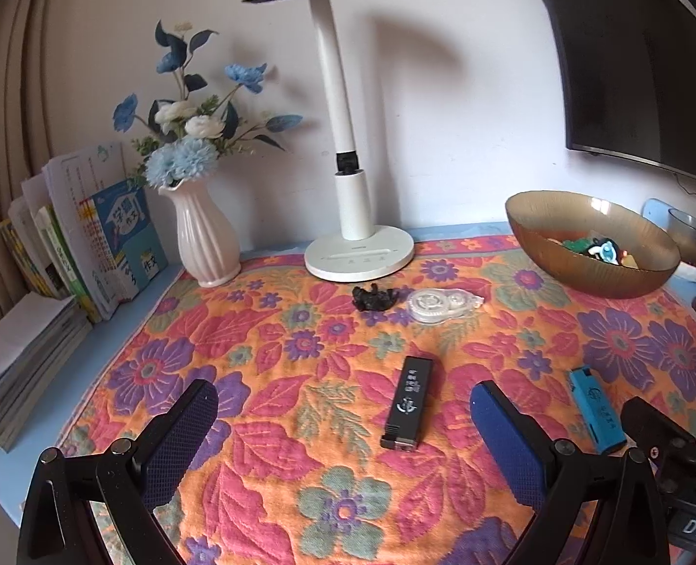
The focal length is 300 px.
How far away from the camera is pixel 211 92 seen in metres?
0.409

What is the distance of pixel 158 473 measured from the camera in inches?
2.25

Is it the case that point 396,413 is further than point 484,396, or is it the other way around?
point 396,413

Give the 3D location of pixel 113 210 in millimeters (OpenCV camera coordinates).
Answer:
(-416, -135, 409)

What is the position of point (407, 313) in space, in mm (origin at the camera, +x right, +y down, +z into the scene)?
(61, 32, 309)

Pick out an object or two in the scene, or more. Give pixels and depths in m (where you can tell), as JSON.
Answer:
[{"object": "floral quilted mat", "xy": [267, 438], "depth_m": 0.197}, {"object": "amber glass bowl", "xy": [591, 271]}, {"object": "black lighter", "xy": [408, 402], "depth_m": 0.199}, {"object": "blue lighter", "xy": [596, 409]}, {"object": "small black clip", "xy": [375, 298], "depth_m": 0.316}, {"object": "clear correction tape dispenser", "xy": [441, 304]}]

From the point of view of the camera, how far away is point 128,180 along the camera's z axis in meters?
0.443

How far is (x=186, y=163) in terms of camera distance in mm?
325

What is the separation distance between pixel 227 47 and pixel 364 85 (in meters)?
0.249

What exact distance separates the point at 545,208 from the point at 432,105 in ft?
0.813

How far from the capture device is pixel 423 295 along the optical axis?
30.8 centimetres

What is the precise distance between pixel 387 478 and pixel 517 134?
552 mm

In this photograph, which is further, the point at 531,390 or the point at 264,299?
the point at 264,299

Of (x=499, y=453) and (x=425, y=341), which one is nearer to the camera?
(x=499, y=453)

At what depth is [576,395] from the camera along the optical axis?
0.173m

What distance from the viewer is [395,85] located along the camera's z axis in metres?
0.413

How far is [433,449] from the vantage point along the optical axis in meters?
0.173

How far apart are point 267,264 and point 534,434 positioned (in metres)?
0.434
